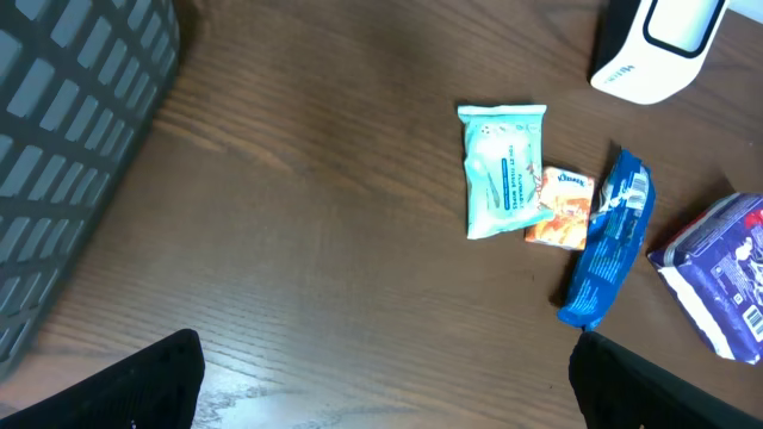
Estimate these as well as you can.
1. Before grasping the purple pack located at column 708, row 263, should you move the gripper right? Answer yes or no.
yes
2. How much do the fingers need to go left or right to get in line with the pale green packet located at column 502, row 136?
right 11.2 cm
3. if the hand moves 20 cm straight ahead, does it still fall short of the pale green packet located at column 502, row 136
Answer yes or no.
yes
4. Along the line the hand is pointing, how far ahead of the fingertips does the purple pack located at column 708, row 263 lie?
~24.5 cm
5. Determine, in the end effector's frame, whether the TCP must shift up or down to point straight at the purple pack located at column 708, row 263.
down
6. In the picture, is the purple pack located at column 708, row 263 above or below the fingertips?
above
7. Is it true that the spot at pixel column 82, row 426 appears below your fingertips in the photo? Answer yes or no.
yes
